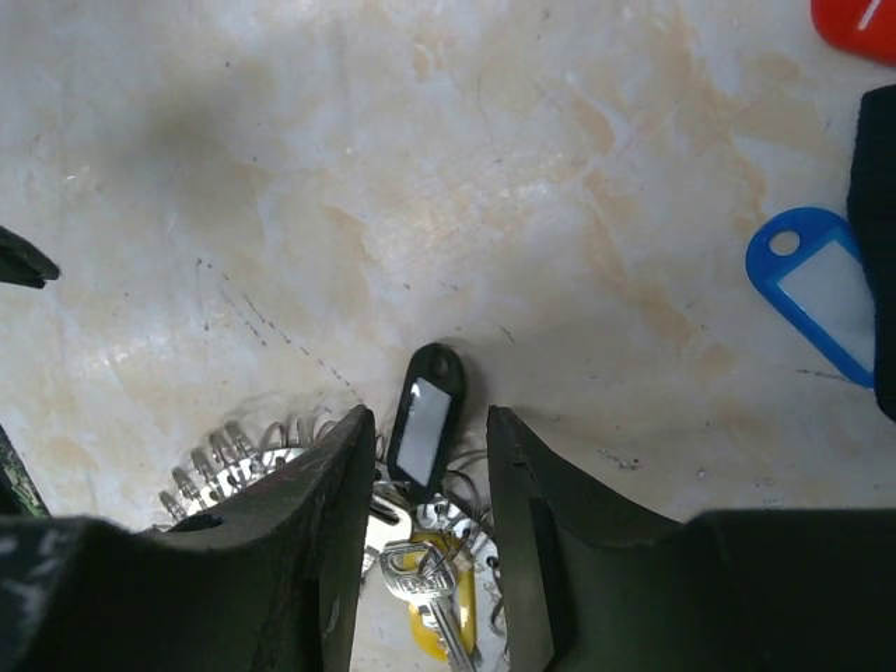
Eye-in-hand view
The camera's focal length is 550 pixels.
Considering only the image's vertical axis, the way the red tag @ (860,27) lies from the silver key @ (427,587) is up.
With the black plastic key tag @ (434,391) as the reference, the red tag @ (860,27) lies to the right in the picture.
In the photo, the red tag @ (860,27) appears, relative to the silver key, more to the right.
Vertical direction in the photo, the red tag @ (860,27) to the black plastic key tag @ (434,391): down.
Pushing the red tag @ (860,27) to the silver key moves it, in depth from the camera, farther
